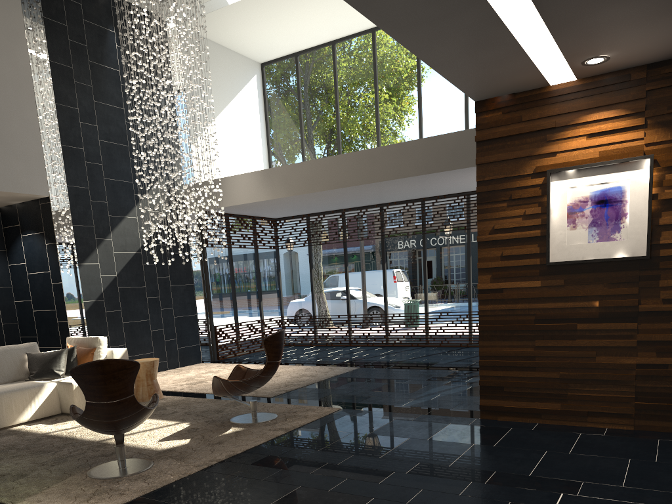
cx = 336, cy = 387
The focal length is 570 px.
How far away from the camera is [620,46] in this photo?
3829mm

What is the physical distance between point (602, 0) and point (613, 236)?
1.79 metres

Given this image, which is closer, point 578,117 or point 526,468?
point 526,468

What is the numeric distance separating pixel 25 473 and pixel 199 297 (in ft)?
21.4

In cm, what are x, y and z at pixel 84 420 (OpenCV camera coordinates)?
(-187, 24, 420)

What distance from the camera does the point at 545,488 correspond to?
3.56 metres

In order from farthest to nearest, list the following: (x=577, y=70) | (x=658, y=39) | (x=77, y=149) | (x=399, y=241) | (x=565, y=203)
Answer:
1. (x=399, y=241)
2. (x=77, y=149)
3. (x=565, y=203)
4. (x=577, y=70)
5. (x=658, y=39)

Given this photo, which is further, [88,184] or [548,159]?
[88,184]

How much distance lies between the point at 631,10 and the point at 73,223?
7546 mm

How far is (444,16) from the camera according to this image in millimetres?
3212

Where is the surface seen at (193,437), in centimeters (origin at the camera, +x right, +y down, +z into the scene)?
(-133, 46, 530)

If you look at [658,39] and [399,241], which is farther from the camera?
[399,241]

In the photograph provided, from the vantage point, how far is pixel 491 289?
5084mm

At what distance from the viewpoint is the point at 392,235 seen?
36.3 ft

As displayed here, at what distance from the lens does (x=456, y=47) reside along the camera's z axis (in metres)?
3.67

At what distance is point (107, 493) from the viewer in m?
3.93

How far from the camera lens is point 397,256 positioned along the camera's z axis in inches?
437

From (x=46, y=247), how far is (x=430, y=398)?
6.02m

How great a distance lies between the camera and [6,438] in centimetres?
572

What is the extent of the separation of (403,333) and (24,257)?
21.9 ft

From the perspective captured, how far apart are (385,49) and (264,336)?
5.97 metres

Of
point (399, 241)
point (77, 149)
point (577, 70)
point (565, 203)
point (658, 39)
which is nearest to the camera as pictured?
point (658, 39)

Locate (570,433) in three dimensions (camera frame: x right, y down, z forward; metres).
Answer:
(1.95, 0.38, 4.71)
